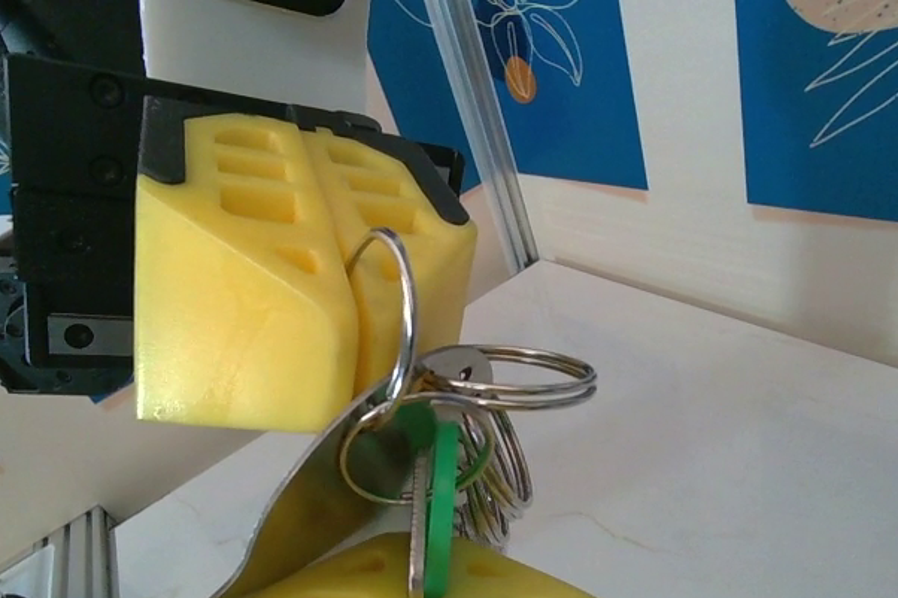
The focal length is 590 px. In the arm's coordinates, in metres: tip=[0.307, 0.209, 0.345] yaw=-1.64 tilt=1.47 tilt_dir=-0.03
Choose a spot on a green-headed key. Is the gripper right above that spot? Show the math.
Green-headed key: at (442, 500)
Spot straight below the gripper: (429, 567)
Offset right in the image ~ 0.011 m
Offset up in the image ~ -0.011 m, ignoring height (the point only appears above the landing spot because of the viewpoint)
Image right, in the arm's axes = (cos(yaw), sin(yaw)) = (cos(-1.64), sin(-1.64)) = (-0.069, -0.998)
Image up, in the arm's axes = (-sin(yaw), cos(yaw)) = (0.998, -0.069)
Move = offset right * image right + offset up * image up = 0.011 * (-0.069, -0.998) + (-0.011) * (0.998, -0.069) = (-0.012, -0.010) m
Target = tip + move = (0.307, 0.209) + (-0.012, -0.010) = (0.295, 0.199) m
Length of the move = sqrt((-0.012)**2 + (-0.010)**2) = 0.016 m
Lined up (within 0.02 m)? 0.016 < 0.02, so yes
